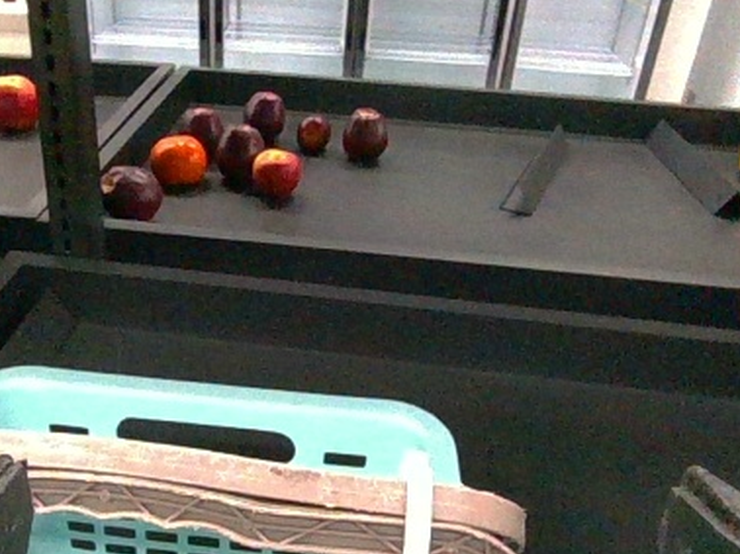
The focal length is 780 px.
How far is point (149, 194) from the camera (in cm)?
107.9
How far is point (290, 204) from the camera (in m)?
1.203
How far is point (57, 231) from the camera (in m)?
0.858
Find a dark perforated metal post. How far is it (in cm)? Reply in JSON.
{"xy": [63, 26], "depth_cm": 72.4}
